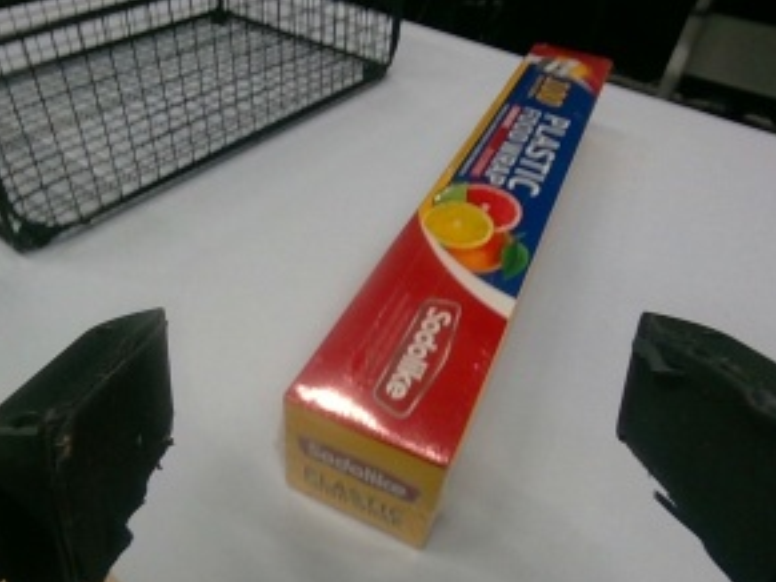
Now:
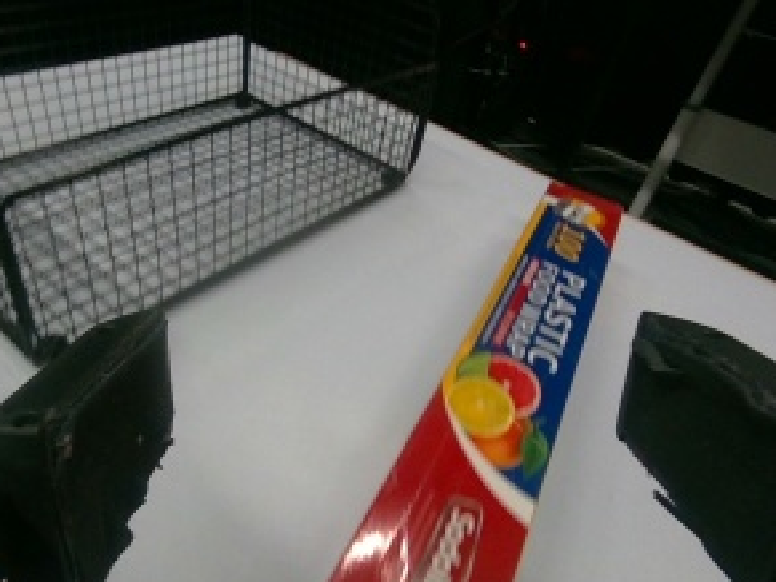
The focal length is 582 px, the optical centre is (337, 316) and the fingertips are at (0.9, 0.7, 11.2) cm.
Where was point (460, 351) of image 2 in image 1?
[436, 182]
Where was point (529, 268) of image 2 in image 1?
[510, 113]
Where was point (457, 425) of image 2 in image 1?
[433, 240]
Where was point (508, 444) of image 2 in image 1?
[486, 254]
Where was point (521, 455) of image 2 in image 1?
[500, 262]
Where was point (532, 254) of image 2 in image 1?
[513, 103]
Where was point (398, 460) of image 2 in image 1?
[372, 275]
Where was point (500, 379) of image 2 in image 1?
[478, 203]
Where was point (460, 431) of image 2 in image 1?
[435, 244]
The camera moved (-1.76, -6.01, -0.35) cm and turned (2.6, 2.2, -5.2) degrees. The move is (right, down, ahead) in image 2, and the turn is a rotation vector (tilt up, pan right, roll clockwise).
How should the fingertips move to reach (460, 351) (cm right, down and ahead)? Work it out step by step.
In image 1: (436, 182)
Lens distortion: small
Corrected for the turn = (436, 182) rotated by (-2.6, -2.2, 5.2) degrees = (423, 219)
Parallax in y = 219 − 351 = -132 px
Pixels from centre = 219 − 316 = -97 px
Depth = (focal length × move down − pixels from centre × move ahead) ÷ parallax = (582 × (-6.01) − (-97) × (-0.35)) ÷ (-132) = (-3497.82 − 33.95) ÷ (-132) = -3531.77 ÷ (-132) = 26.8 cm
Right of the camera = (x − centre x) × depth ÷ focal length = (460 − 337) × 26.8 ÷ 582 = 5.7 cm
Down from the camera = (y − centre y) × depth ÷ focal length = (351 − 316) × 26.8 ÷ 582 = 1.6 cm
Offset = (right, down, depth) − fingertips = (5.7, 1.6, 26.8) − (0.9, 0.7, 11.2) = (4.8, 0.9, 15.6) cm
Between the fingers? no
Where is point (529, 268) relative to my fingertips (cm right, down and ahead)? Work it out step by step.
In image 1: (510, 113)
Lens distortion: small
Corrected for the turn = (510, 113) rotated by (-2.6, -2.2, 5.2) degrees = (500, 159)
Parallax in y = 159 − 268 = -109 px
Pixels from centre = 159 − 316 = -157 px
Depth = (focal length × move down − pixels from centre × move ahead) ÷ parallax = (582 × (-6.01) − (-157) × (-0.35)) ÷ (-109) = (-3497.82 − 54.95) ÷ (-109) = -3552.77 ÷ (-109) = 32.6 cm
Right of the camera = (x − centre x) × depth ÷ focal length = (529 − 337) × 32.6 ÷ 582 = 10.8 cm
Down from the camera = (y − centre y) × depth ÷ focal length = (268 − 316) × 32.6 ÷ 582 = -2.7 cm
Offset = (right, down, depth) − fingertips = (10.8, -2.7, 32.6) − (0.9, 0.7, 11.2) = (9.9, -3.4, 21.4) cm
Between the fingers? no
